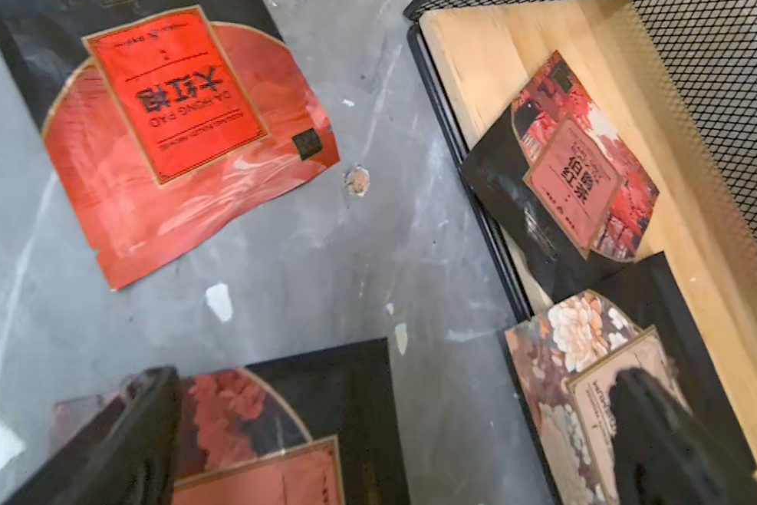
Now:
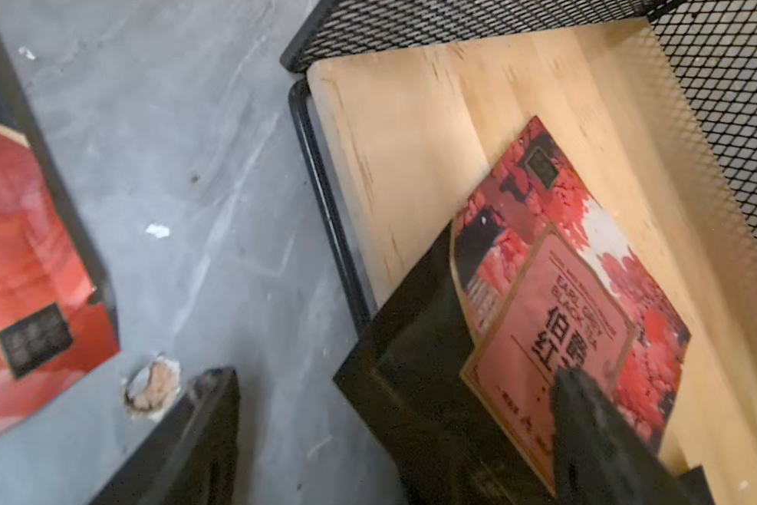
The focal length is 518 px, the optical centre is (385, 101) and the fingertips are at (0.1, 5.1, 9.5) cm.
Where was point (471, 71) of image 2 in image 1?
[515, 24]
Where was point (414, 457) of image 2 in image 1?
[500, 217]
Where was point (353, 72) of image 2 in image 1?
[448, 19]
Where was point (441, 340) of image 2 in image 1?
[511, 160]
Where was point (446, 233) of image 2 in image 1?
[508, 109]
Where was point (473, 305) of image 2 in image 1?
[527, 147]
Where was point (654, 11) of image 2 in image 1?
out of view
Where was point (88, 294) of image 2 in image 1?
[326, 126]
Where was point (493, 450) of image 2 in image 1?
[542, 219]
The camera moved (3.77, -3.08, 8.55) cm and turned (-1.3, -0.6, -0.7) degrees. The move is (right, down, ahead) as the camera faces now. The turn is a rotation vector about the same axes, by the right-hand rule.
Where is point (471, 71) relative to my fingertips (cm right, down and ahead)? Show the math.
Match in image 1: (515, 24)
Lens distortion: small, but non-square pixels can throw off triangulation
Depth ≈ 15.6 cm
Right of the camera = (x - centre x) · depth / focal length = (471 - 385) · 15.6 / 518 = 2.6 cm
Down from the camera = (y - centre y) · depth / focal length = (71 - 101) · 15.6 / 518 = -0.9 cm
From the fingertips = (right, down, depth) - fingertips = (2.6, -0.9, 15.6) - (0.1, 5.1, 9.5) = (2.5, -6.0, 6.1) cm
Would closing now pinch that exact spot? no
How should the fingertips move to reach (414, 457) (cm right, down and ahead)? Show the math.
Match in image 1: (500, 217)
Lens distortion: small
With the camera's turn undone = (500, 217) rotated by (1.3, 0.6, 0.7) degrees = (504, 206)
Parallax in y = 206 - 457 = -251 px
Pixels from centre = 206 - 101 = 105 px
Depth = (focal length · move down - pixels from centre · move ahead) / parallax = (518 · (-3.08) - 105 · 8.55) / (-251) = (-1595.44 - 897.75) / (-251) = -2493.19 / (-251) = 9.9 cm
Right of the camera ≈ 0.5 cm
Down from the camera ≈ 6.4 cm
From the fingertips = (right, down, depth) - fingertips = (0.5, 6.4, 9.9) - (0.1, 5.1, 9.5) = (0.4, 1.3, 0.4) cm
Would closing now pinch that exact spot? maybe
